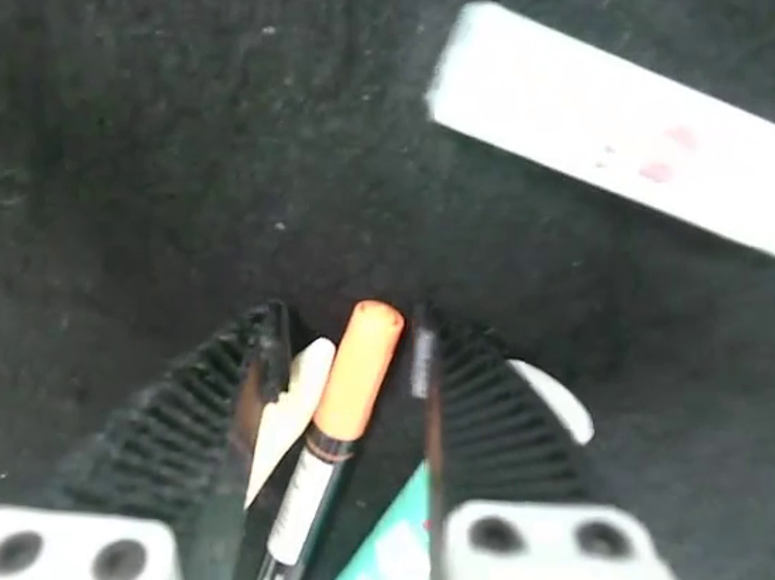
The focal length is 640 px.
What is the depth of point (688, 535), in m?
0.148
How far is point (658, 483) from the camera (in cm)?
14.2
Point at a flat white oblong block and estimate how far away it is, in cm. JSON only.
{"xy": [613, 130], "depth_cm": 10.2}
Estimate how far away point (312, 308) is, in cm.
13.0
